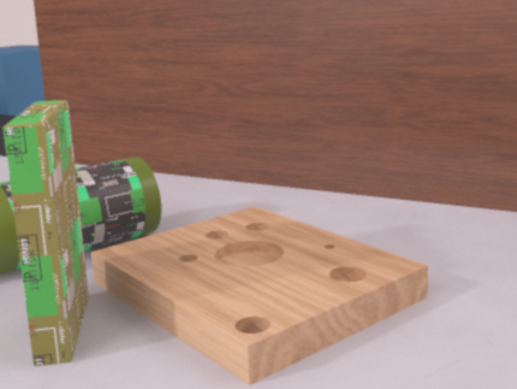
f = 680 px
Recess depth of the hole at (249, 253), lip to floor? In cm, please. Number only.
0.9
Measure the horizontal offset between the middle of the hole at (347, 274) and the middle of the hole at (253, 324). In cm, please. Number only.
8.8
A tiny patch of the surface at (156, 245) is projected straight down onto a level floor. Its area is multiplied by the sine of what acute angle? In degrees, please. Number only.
90
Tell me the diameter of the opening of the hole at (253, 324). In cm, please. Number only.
2.0
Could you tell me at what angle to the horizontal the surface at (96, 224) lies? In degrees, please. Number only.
82
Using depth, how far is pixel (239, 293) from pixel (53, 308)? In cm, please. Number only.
10.9
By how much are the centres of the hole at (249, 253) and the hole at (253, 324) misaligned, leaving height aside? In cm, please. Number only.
10.9
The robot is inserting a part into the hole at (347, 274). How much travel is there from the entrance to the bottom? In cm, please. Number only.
0.9
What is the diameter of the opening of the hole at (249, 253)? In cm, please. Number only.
5.0
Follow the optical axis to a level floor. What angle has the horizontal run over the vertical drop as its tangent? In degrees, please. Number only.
73
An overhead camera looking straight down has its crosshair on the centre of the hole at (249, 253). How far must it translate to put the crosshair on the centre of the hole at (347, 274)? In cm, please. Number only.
8.0
